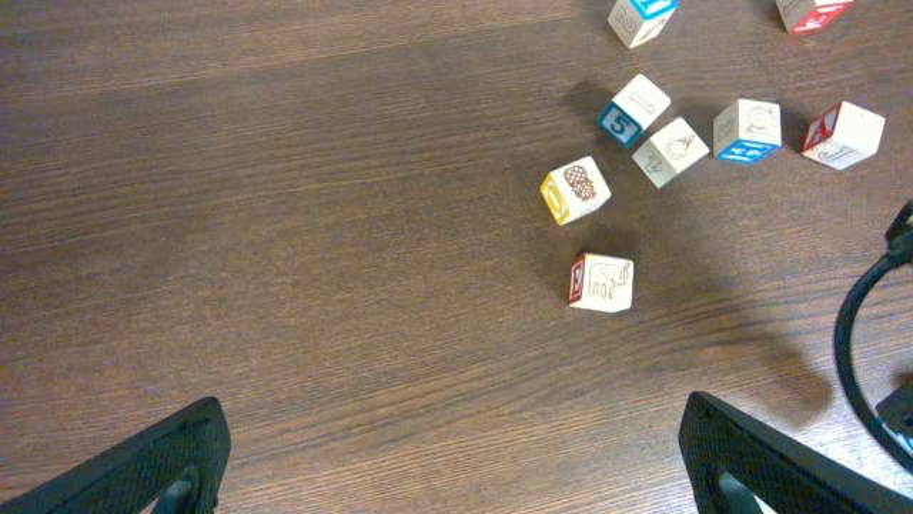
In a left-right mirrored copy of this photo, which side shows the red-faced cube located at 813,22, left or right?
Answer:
left
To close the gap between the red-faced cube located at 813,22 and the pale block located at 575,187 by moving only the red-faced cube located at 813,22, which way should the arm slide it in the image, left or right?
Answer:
left
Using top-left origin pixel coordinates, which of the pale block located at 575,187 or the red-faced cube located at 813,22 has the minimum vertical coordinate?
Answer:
the red-faced cube
